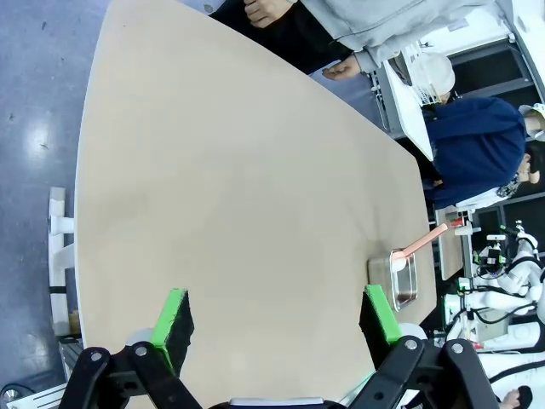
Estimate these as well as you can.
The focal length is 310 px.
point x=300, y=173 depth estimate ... 47.6 cm
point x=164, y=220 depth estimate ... 28.6 cm
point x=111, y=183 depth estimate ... 25.0 cm
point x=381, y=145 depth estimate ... 82.0 cm
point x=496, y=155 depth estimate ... 145.5 cm
